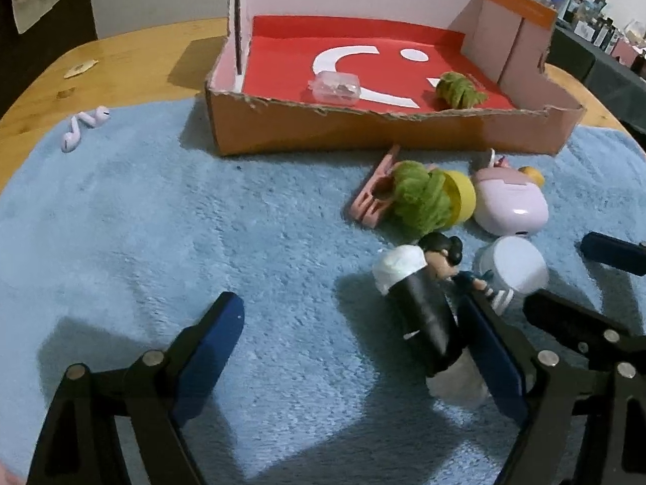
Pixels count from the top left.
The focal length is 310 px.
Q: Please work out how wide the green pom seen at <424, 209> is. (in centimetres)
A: Approximately 2.7 cm.
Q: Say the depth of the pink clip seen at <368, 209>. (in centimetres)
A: The pink clip seen at <368, 209> sits about 15.7 cm away.
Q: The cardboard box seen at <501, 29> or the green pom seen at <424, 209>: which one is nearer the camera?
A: Should be the green pom.
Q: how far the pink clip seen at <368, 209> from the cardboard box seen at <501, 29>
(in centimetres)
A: It comes to 29.3 cm.
